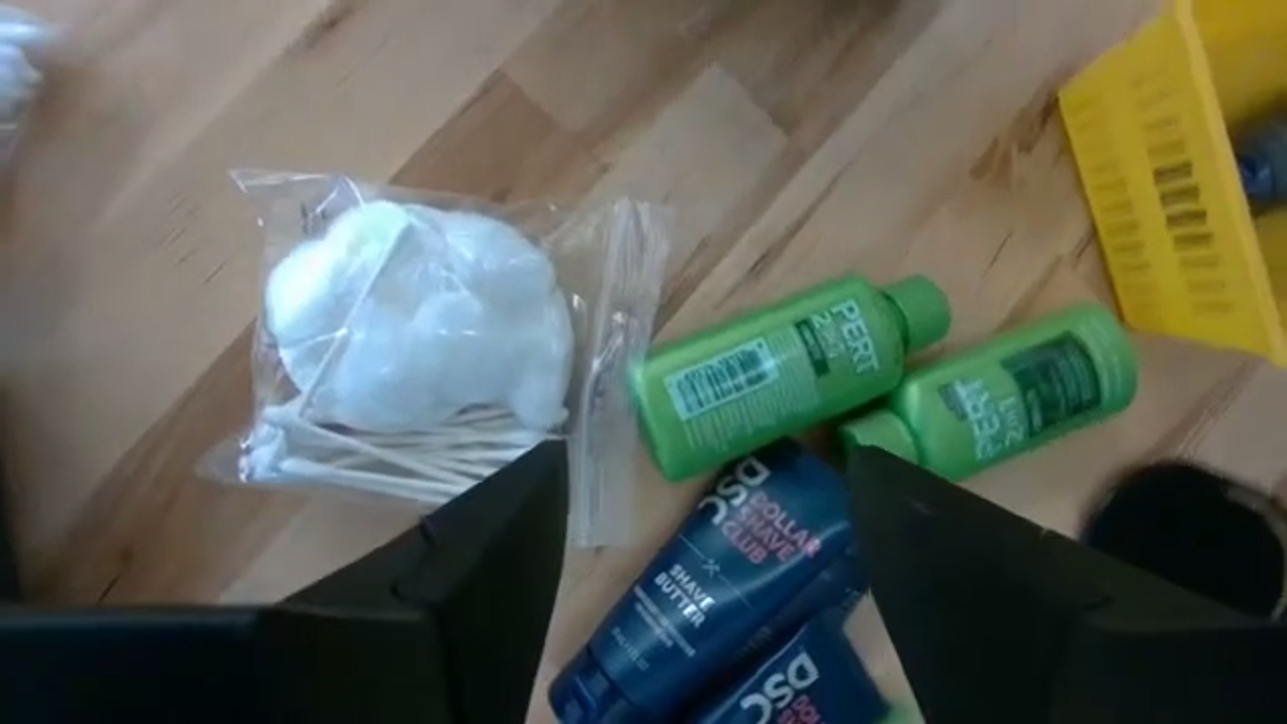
For the green bottle near (749, 381), is its width over 2 cm?
Answer: yes
Longest side of the green bottle near (749, 381) — how long, in centimetres? A rough figure will do.
Answer: 10 cm
How far is the green bottle near (749, 381) from where the picture was taken, in centimetres? A rough figure will do.
Answer: 18 cm
